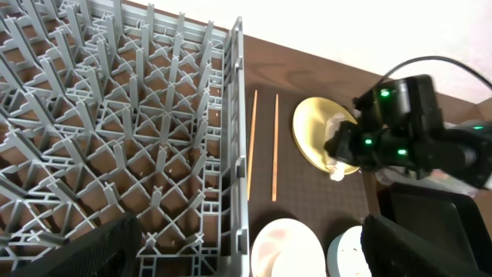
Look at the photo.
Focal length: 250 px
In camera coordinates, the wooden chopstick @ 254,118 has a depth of 50.4 cm.
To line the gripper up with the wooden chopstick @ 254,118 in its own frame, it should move 1.2 cm right and 11.3 cm down.
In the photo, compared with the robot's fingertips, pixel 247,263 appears lower.
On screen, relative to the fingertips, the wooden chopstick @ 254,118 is higher.
